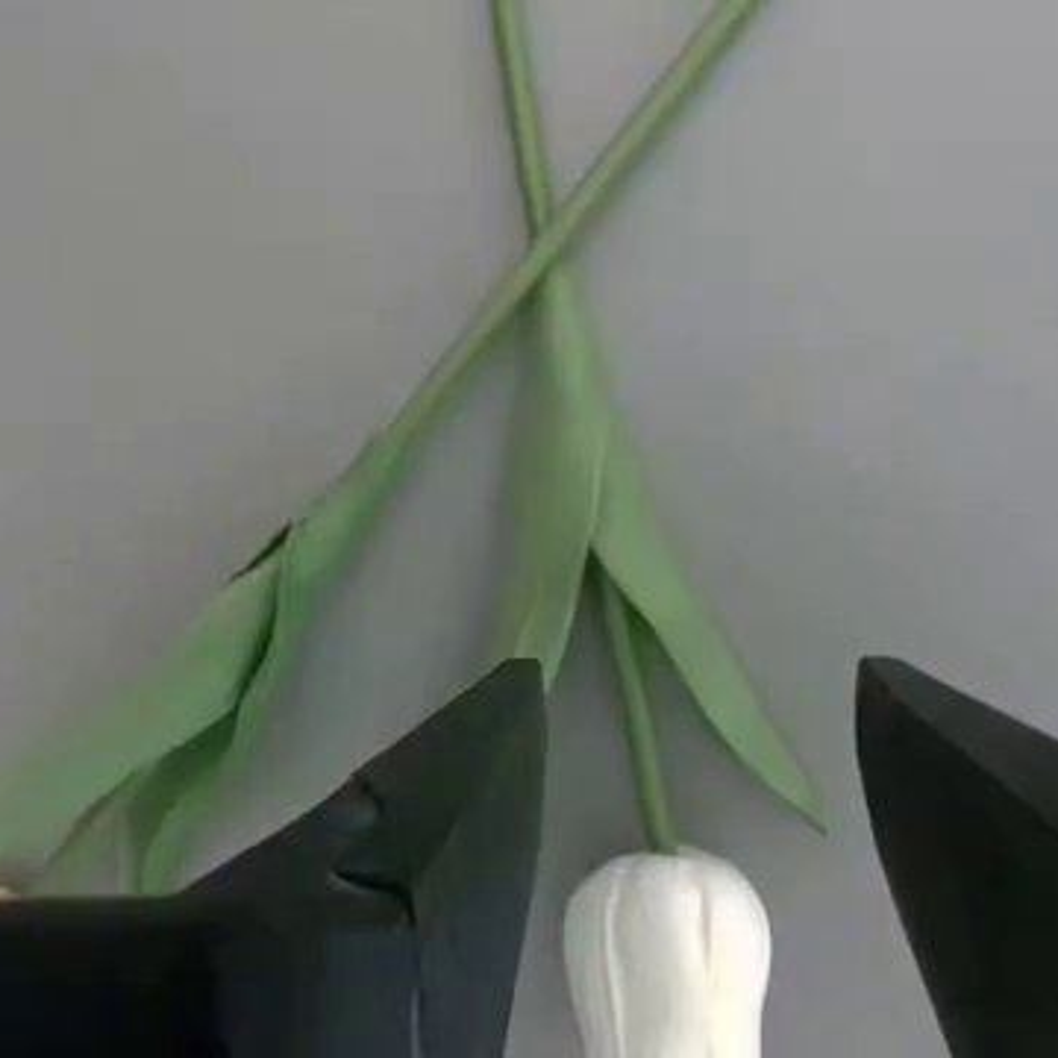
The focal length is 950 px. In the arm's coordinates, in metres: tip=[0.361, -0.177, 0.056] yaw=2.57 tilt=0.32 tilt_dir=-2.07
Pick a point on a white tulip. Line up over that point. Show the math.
White tulip: at (668, 947)
Going straight down, the gripper lands at: (685, 633)
Error right in the image ≈ -0.003 m
Error up in the image ≈ -0.045 m
Image right, in the arm's axes = (cos(yaw), sin(yaw)) = (cos(2.57), sin(2.57)) = (-0.841, 0.541)
Image up, in the arm's axes = (-sin(yaw), cos(yaw)) = (-0.541, -0.841)
Move = error right × image right + error up × image up = -0.003 × (-0.841, 0.541) + (-0.045) × (-0.541, -0.841) = (0.027, 0.036) m
Target = tip + move = (0.361, -0.177) + (0.027, 0.036) = (0.388, -0.141) m
Distance to move = √(0.027² + 0.036²) = 0.045 m
Lined up already (within 0.02 m)? 0.045 ≥ 0.02, so no
